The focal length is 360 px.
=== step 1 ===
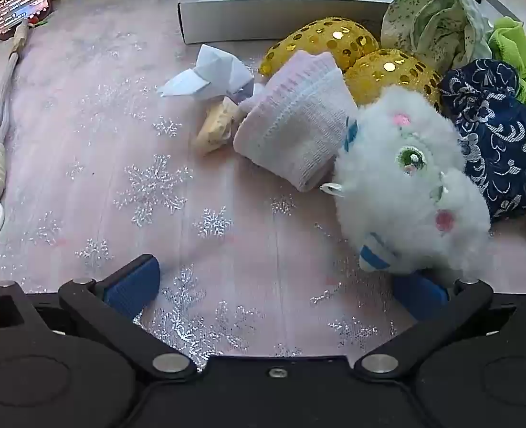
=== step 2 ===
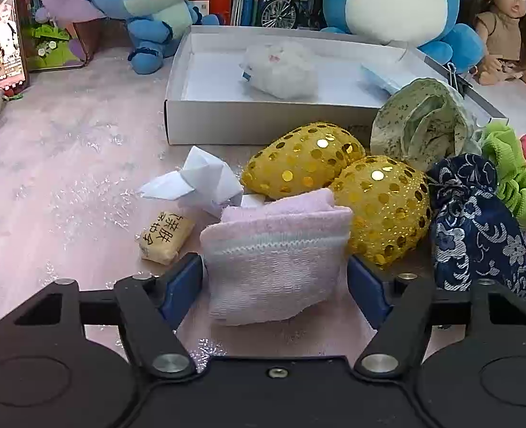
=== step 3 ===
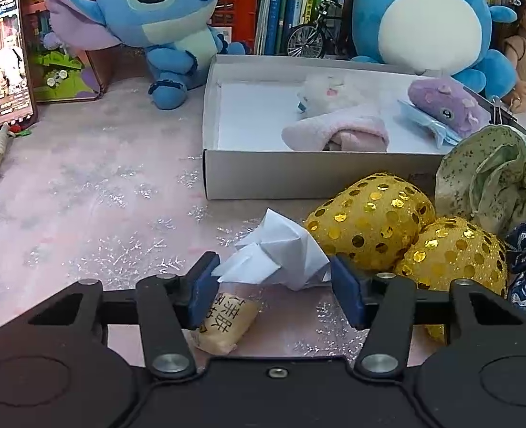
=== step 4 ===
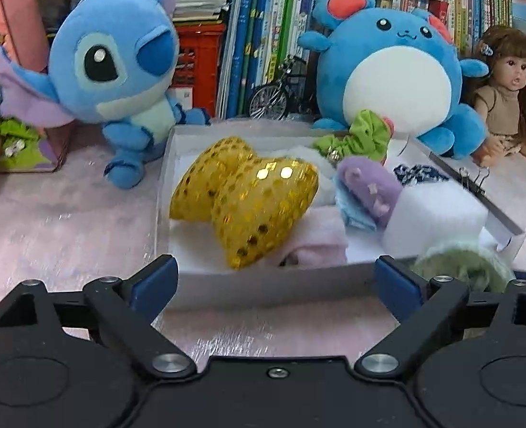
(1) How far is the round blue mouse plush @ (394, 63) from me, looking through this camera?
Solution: 37.6 cm
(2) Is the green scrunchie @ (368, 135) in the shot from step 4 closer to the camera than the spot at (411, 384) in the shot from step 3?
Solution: no
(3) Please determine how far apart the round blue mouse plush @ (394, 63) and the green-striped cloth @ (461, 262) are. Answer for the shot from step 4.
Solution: 29.3 cm
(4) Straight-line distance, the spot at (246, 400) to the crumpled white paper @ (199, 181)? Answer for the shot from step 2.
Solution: 13.1 cm
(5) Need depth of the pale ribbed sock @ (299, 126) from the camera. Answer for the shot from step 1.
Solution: 15.2 cm
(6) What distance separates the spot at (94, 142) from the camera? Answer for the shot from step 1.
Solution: 19.2 cm
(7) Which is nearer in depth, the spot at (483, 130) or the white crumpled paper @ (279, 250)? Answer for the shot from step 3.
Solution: the white crumpled paper @ (279, 250)
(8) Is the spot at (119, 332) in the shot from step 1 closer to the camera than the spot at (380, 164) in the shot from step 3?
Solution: yes
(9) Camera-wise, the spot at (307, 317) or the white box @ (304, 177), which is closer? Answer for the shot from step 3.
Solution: the spot at (307, 317)
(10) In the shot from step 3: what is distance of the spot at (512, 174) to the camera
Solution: 16.4 cm
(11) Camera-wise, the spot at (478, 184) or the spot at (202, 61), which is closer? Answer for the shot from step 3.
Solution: the spot at (478, 184)
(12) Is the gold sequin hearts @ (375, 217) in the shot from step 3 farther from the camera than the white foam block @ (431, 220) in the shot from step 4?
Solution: no
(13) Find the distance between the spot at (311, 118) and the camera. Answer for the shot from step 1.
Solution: 15.0 cm
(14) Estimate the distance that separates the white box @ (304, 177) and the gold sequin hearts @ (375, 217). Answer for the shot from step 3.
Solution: 5.8 cm
